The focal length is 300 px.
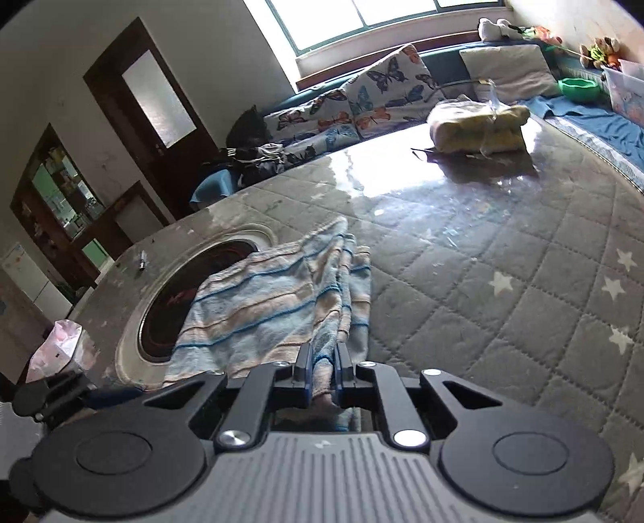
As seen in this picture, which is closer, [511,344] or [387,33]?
[511,344]

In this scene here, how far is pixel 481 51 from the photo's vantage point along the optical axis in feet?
4.016

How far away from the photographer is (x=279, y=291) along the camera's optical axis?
241mm

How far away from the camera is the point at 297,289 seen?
9.33 inches

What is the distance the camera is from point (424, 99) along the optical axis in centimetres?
147.5

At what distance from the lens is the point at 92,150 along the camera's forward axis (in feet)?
7.110

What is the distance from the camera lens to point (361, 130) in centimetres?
161.4

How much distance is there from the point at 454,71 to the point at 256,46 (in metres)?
1.340

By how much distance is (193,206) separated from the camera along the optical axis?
1.553 m

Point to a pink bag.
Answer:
[60,346]

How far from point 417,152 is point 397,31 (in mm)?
2359

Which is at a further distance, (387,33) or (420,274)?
(387,33)

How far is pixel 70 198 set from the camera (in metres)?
2.669

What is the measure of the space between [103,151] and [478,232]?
3264mm

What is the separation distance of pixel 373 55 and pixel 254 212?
2105 millimetres

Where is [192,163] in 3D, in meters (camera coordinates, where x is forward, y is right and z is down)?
(2.435, -1.194, -1.067)

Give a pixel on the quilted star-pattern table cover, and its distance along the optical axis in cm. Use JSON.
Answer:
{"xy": [523, 290], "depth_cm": 18.9}

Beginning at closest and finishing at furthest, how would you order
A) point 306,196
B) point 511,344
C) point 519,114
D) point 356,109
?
1. point 511,344
2. point 519,114
3. point 306,196
4. point 356,109

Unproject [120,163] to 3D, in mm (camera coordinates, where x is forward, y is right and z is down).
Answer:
(2280, -1977, -1132)
